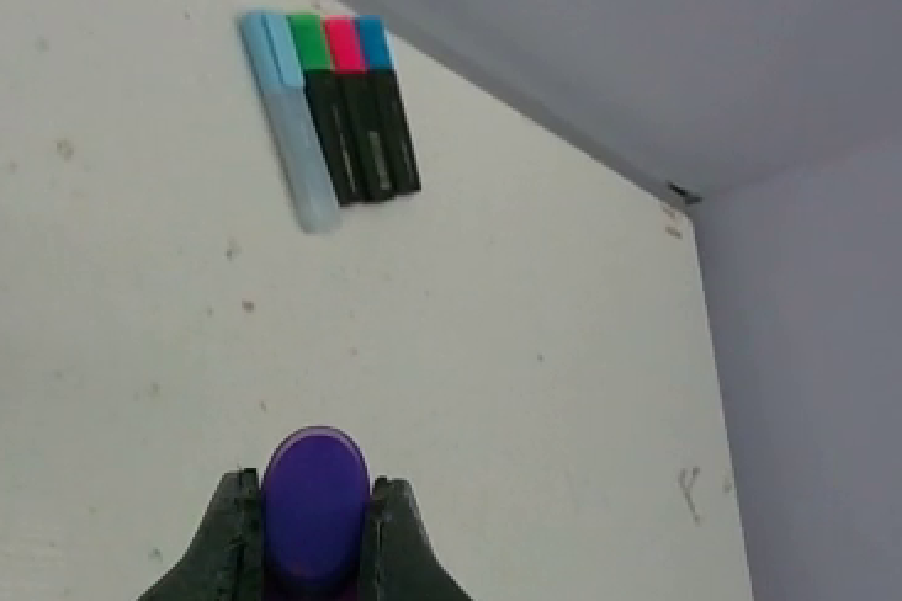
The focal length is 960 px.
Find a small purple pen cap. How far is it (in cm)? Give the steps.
Pixel: (316, 476)
Edges: (315, 427), (315, 599)
Apparent size = 599 − 427 = 172 px
Real size ≈ 2.4 cm
Distance = focal length × real size / apparent size = 960 × 2.4 / 172 = 13.4 cm
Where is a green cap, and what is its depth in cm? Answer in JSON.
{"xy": [311, 45], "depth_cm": 51.6}
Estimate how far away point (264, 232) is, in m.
0.471
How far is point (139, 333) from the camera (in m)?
0.399
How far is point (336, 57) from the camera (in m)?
0.531
